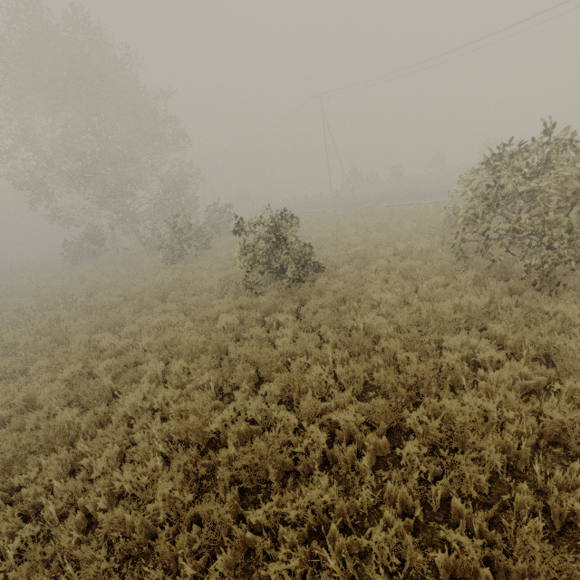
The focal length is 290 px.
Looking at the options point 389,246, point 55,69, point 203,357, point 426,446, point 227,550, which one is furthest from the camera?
point 55,69

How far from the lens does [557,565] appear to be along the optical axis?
2543mm

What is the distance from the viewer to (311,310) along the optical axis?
8.17 meters

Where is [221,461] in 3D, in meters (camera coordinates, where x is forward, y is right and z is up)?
(4.43, -1.05, -2.62)

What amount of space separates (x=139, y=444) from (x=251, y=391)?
6.93 feet

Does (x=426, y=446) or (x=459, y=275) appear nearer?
(x=426, y=446)

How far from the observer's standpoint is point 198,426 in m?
4.87

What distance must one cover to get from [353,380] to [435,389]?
4.41ft

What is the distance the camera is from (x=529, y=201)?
295 inches

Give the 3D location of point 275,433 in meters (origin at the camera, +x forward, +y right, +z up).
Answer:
(4.50, -0.23, -2.23)

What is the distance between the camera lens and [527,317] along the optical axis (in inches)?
240

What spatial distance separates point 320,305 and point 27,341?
1058 centimetres

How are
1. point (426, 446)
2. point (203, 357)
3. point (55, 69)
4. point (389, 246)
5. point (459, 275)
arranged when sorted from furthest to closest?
point (55, 69)
point (389, 246)
point (459, 275)
point (203, 357)
point (426, 446)

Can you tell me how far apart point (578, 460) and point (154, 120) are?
3323 centimetres

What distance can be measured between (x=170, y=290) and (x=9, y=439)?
8.10 metres

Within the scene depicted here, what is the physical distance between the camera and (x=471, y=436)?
11.6 ft

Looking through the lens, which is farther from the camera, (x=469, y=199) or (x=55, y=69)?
(x=55, y=69)

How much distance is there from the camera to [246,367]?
6566 millimetres

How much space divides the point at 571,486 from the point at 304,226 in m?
17.9

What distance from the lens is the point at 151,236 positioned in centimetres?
2591

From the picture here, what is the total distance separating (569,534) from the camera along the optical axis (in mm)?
2977

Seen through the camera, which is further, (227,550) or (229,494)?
(229,494)
